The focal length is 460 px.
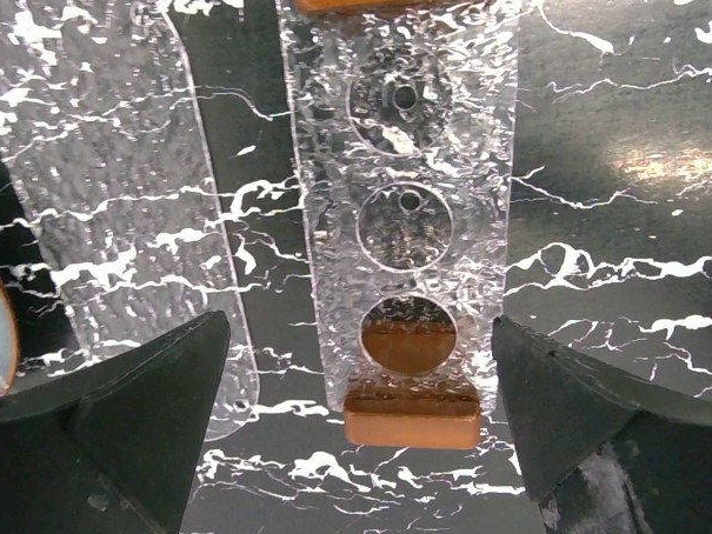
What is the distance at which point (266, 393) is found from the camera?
30.2 centimetres

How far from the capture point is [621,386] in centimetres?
8.6

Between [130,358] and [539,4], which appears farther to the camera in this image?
[539,4]

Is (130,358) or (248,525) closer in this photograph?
(130,358)

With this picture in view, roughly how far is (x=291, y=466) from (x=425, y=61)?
0.285 m

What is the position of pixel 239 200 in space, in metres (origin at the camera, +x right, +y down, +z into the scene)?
(-0.063, -0.036, 0.248)

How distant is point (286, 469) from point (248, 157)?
22.3 centimetres

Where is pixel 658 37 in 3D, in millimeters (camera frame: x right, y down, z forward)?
(128, -97, 190)

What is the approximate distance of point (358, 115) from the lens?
0.154 meters

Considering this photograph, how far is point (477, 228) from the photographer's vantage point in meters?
0.165

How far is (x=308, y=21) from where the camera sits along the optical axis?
14.4 centimetres

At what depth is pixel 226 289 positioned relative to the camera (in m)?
0.273

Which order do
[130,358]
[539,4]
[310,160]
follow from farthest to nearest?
[539,4] → [310,160] → [130,358]

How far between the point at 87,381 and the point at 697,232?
0.850 ft

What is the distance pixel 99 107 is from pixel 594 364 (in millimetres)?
253

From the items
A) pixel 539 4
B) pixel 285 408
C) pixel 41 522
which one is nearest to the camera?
pixel 41 522

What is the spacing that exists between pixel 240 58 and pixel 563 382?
20.0 cm

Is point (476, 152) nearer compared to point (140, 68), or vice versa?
point (476, 152)

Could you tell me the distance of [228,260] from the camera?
26.4cm

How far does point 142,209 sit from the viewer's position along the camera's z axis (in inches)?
10.17

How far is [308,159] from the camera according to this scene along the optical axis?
16.3cm

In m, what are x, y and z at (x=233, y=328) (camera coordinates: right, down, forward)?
(-0.075, 0.038, 0.282)
